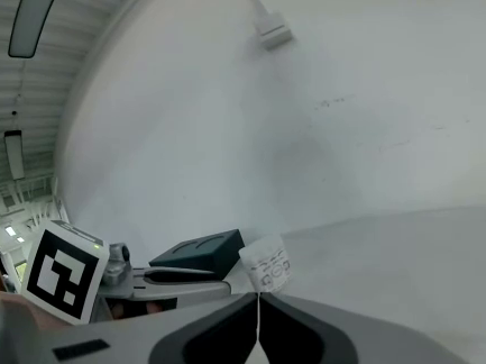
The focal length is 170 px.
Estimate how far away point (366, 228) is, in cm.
35.8
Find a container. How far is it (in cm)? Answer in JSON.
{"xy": [266, 263], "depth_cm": 24.7}
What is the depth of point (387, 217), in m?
0.369
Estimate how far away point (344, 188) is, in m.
0.410
